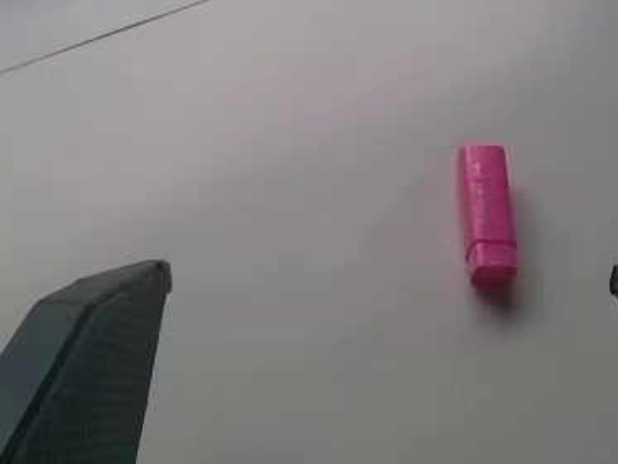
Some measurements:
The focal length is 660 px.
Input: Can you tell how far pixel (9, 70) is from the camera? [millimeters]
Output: Pixel (9, 70) sits about 191 mm away.
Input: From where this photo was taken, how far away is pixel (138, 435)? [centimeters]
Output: Roughly 8.7 cm.
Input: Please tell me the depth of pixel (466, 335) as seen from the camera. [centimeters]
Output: I'd say 13.1 cm.
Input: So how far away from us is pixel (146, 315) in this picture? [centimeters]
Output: The camera is 9.0 cm from pixel (146, 315).
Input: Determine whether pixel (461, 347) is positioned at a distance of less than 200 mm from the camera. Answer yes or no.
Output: yes
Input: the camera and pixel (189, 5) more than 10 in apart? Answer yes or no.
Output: no
